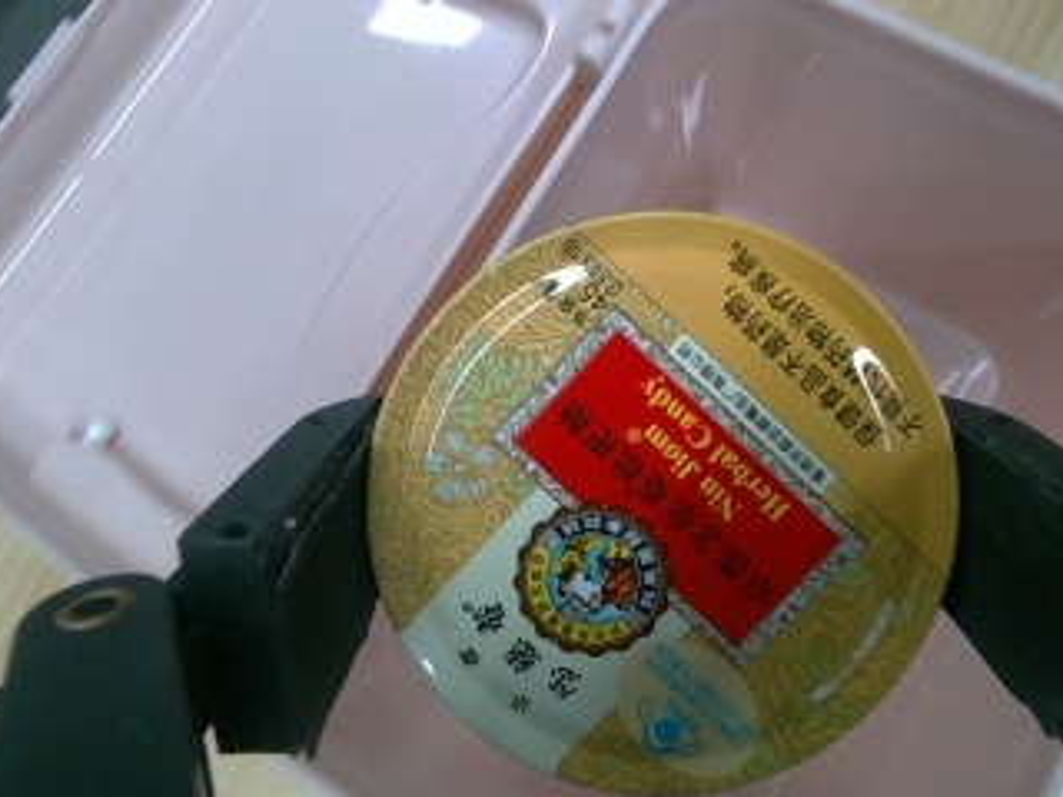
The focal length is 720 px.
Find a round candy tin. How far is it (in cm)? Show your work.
Location: (666, 473)
Edge pixels: (370, 503), (955, 503)
Size in the image = 955 − 370 = 585 px
Real size ≈ 6.6 cm
Distance = focal length × real size ÷ size in the image = 720 × 6.6 ÷ 585 = 8.1 cm
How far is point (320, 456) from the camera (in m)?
0.078
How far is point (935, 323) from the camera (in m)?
0.276
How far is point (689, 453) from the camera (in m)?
0.080
